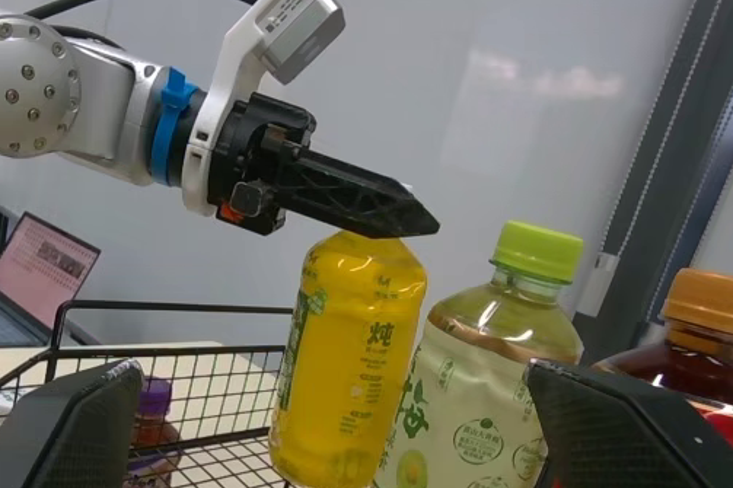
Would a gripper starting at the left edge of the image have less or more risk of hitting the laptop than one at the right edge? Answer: more
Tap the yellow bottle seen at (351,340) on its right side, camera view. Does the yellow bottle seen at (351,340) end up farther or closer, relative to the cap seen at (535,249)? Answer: farther
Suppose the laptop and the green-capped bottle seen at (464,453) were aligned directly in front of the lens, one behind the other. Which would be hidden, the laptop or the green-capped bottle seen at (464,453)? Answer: the laptop
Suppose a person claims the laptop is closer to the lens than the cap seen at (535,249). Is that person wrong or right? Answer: wrong
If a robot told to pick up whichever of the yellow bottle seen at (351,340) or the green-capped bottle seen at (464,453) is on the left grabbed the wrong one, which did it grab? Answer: the green-capped bottle
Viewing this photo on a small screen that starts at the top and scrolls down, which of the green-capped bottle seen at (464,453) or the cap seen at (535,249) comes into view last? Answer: the green-capped bottle
